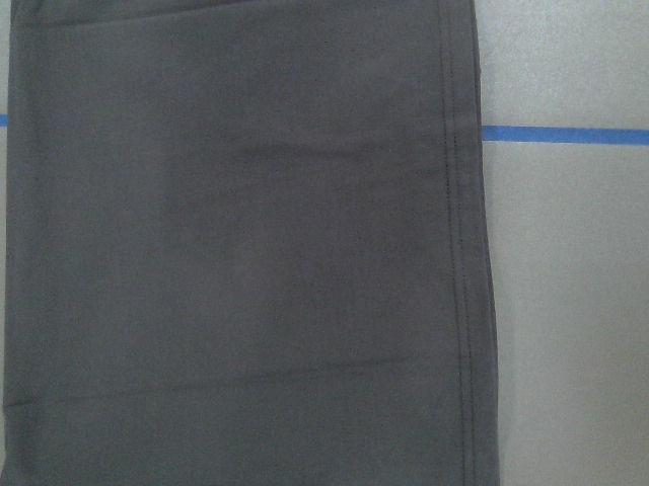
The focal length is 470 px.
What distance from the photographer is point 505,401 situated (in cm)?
29.4

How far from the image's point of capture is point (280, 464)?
0.311m

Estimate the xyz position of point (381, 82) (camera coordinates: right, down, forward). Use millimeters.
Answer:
(38, -108, 319)

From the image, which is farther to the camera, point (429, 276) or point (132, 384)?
point (132, 384)

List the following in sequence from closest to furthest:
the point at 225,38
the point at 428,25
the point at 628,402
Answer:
the point at 628,402, the point at 428,25, the point at 225,38

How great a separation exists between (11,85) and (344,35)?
261mm

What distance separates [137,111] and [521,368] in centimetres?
31.9

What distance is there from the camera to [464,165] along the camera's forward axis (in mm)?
307

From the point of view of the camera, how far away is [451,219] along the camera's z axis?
0.306m

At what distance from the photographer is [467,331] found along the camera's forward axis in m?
0.300

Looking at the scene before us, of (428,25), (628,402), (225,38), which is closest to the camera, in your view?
(628,402)

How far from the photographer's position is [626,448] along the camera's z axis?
0.922 ft

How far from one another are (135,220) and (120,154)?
51mm

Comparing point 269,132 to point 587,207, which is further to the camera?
point 269,132

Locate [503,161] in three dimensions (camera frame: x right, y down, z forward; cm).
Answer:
(11.5, -5.2, 30.4)

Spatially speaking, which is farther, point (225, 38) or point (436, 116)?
point (225, 38)

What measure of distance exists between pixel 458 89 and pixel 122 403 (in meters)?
0.317

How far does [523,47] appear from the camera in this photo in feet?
1.005

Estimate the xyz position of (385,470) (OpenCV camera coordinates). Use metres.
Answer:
(0.039, 0.147, 0.301)

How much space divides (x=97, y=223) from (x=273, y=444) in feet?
0.663

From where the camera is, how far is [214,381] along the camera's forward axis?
32.1 centimetres

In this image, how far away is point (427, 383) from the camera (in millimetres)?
301

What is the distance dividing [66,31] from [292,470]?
0.363 metres
